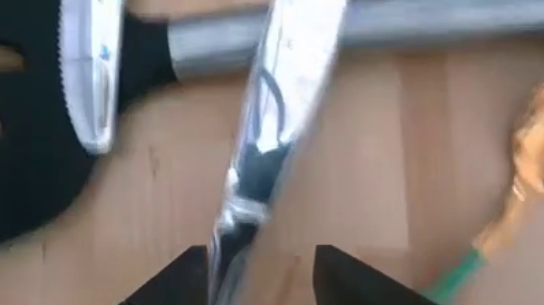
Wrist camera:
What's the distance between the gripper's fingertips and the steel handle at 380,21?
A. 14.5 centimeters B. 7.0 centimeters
B

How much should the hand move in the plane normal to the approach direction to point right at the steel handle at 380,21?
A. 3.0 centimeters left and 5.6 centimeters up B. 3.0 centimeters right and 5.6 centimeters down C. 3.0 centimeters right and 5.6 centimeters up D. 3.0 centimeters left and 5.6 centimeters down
C

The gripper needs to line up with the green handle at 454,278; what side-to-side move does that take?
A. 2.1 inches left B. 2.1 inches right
B

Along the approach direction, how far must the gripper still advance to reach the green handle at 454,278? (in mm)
12 millimeters

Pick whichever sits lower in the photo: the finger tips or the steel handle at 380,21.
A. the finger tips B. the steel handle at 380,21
A

